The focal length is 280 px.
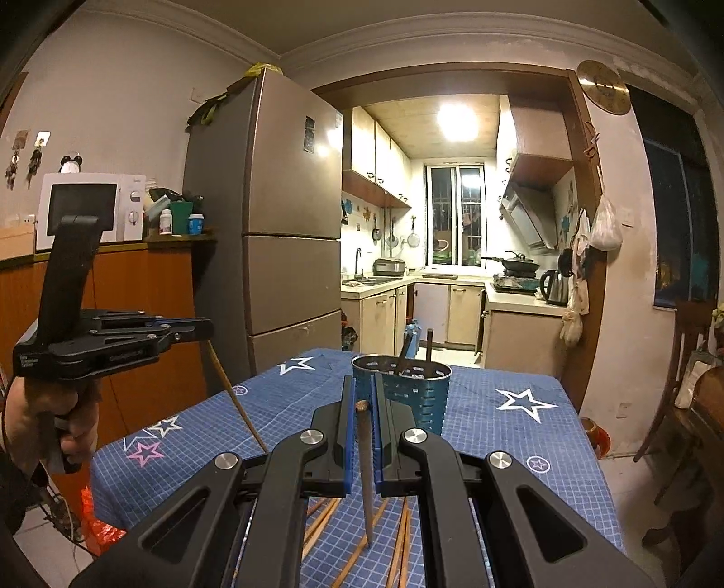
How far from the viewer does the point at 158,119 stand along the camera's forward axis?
84.9cm

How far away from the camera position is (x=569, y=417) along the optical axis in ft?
1.384

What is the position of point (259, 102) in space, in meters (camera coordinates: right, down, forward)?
(-0.367, -0.747, 0.756)

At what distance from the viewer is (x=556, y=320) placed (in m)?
1.274

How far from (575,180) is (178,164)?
212.5 centimetres

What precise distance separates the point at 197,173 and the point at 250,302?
0.714 metres

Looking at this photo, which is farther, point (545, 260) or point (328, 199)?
point (545, 260)

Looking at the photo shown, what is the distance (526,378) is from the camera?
0.636 meters

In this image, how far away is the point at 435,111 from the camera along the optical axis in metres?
1.915

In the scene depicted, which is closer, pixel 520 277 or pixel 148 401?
pixel 148 401

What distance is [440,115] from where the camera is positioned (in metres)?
1.961

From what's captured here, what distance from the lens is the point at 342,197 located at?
8.355 feet

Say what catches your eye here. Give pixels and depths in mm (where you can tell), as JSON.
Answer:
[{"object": "fridge", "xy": [309, 133], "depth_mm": 1007}, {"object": "chopstick", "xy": [365, 475]}]

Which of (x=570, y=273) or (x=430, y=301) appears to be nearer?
(x=570, y=273)

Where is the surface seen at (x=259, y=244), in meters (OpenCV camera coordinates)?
(-0.346, -0.222, 0.893)

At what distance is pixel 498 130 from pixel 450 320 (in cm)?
206.8

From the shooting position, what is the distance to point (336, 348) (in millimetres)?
1383

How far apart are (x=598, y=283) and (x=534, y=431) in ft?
3.377
